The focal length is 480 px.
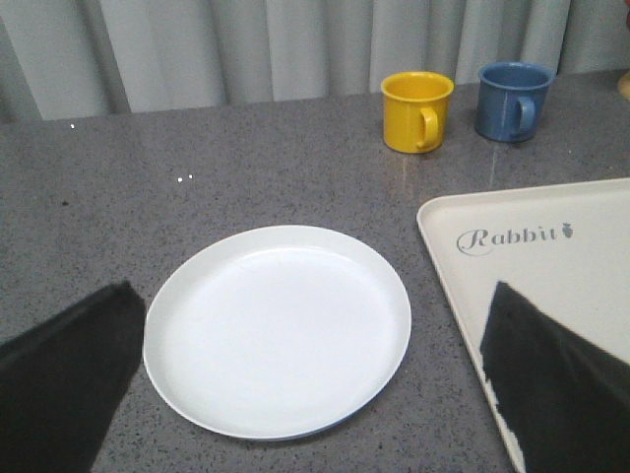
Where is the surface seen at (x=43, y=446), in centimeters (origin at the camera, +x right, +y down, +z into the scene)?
(-4.2, 3.6, 7.5)

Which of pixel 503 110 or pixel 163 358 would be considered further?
pixel 503 110

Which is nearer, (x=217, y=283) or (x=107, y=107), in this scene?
(x=217, y=283)

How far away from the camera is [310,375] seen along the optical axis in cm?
31.9

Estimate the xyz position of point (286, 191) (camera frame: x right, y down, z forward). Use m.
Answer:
(-0.030, -0.023, 0.489)

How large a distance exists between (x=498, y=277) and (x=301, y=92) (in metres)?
0.40

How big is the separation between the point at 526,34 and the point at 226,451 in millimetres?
634

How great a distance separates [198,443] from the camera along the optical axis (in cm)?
28.9

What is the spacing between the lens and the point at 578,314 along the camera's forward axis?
0.34m

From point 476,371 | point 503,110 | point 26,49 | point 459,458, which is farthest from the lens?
point 26,49

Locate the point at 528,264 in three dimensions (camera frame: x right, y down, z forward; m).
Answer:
(0.166, 0.039, 0.380)

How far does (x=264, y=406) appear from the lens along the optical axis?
304mm

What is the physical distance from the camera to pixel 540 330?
0.283 feet

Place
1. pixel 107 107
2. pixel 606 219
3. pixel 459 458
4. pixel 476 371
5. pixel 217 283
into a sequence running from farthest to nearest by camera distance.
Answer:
pixel 107 107 → pixel 606 219 → pixel 217 283 → pixel 476 371 → pixel 459 458

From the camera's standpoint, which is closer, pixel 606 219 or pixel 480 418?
pixel 480 418

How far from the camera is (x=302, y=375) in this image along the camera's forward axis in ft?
1.05

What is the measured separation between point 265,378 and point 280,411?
0.03 meters

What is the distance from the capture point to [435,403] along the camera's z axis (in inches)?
11.76

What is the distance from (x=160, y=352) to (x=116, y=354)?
0.25 metres

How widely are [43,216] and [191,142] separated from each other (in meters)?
0.18

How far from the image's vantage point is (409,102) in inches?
19.41

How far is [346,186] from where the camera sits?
0.49 meters

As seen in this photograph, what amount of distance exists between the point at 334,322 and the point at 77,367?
27.9cm
